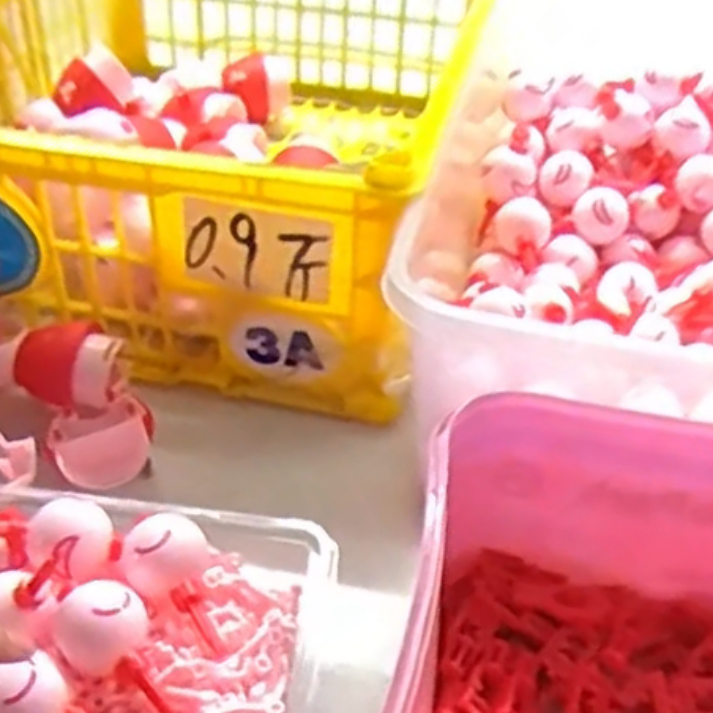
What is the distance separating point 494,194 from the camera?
647 mm

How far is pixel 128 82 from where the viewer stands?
2.722ft

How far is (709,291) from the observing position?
1.899 ft

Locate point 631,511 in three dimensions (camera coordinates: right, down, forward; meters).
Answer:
(0.115, 0.065, 0.412)

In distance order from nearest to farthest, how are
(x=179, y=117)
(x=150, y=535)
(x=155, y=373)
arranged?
(x=150, y=535) → (x=155, y=373) → (x=179, y=117)

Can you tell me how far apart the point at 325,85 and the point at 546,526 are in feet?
1.976

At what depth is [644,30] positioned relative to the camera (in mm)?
1394

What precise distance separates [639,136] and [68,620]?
0.487 m

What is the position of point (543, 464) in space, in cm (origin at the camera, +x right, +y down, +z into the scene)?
(7.6, 4.4, 40.4)

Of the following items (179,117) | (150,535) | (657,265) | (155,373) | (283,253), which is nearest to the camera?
(150,535)

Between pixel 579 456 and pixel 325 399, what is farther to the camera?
pixel 325 399

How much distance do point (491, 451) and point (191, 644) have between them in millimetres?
142

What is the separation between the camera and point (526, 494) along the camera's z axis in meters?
0.418

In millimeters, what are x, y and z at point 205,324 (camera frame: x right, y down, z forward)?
(-84, -18, 547)

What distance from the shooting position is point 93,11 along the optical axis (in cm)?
93.0

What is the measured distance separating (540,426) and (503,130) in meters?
0.368

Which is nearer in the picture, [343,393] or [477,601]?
[477,601]

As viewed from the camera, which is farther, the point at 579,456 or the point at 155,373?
the point at 155,373

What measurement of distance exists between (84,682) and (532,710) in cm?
17.6

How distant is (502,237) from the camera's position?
62.1 centimetres

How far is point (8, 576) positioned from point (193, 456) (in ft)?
0.554

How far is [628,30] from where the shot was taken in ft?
4.584

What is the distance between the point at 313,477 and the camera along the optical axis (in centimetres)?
53.2
